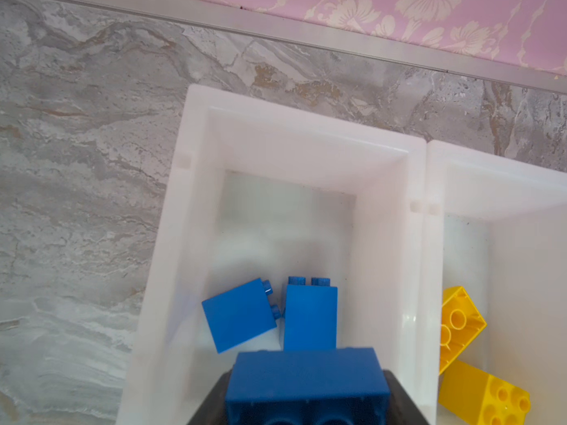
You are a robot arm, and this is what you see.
Q: Horizontally, relative to the blue brick at (310,301), is the yellow lego at (488,402) left or right in the picture?
A: Right.
Q: Looking at the gripper camera image, is the blue lego at (240,312) narrower than 7 centimeters? Return a boolean.
A: True
Q: If the robot picked up the yellow lego at (488,402), would it need to carry it left or right to reach the blue lego at (240,312)?
A: Left.
Q: If someone slid the blue lego at (240,312) over to the yellow lego at (488,402), would it travel up or down in the frame?
A: Down.
Q: Please state whether the blue brick at (310,301) is down or up from the yellow lego at (488,402) in the image frame.
A: Up.
